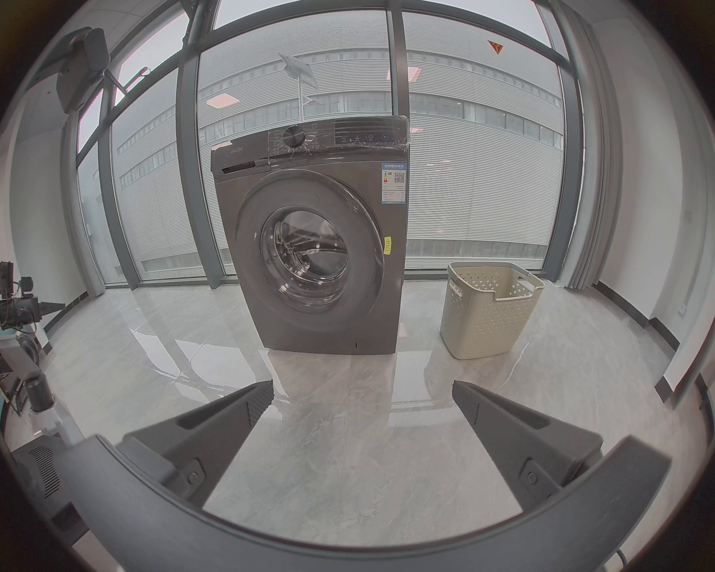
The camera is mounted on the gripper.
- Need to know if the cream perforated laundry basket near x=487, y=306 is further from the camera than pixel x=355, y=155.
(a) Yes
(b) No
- a
